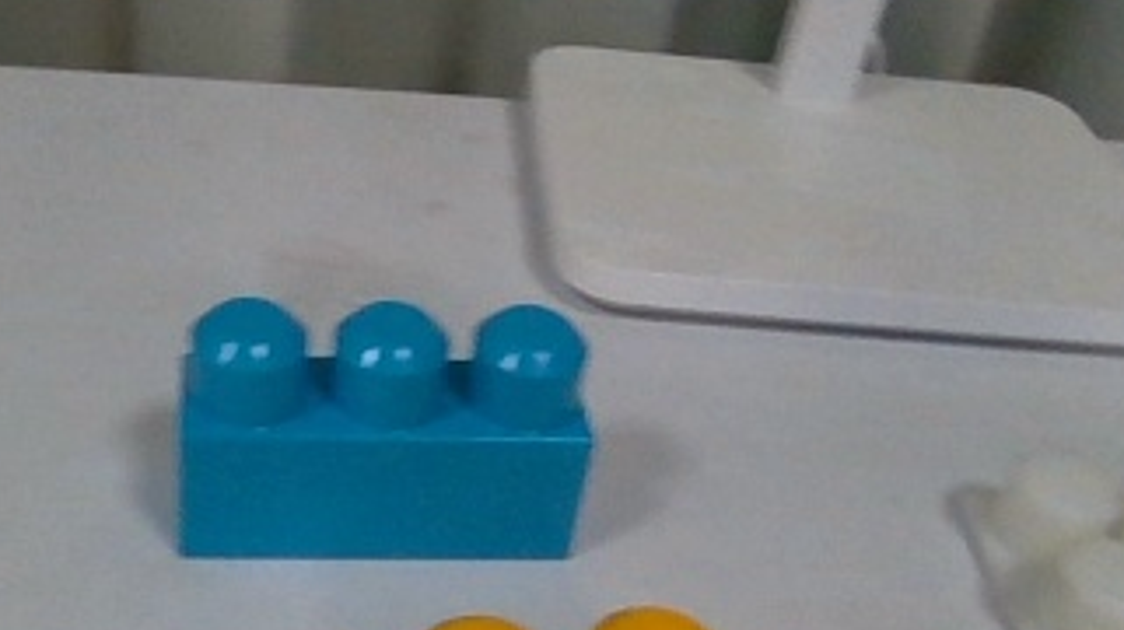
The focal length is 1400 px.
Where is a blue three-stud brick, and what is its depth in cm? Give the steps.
Location: (379, 449)
Edge pixels: (180, 426), (589, 433)
Size in the image = sqrt((589 - 180)^2 + (433 - 426)^2) = 409 px
Real size: about 9.4 cm
Depth = focal length * real size / size in the image = 1400 * 9.4 / 409 = 32.2 cm
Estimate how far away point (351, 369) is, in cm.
31.4
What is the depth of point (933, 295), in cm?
43.2
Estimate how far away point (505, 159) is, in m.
0.524
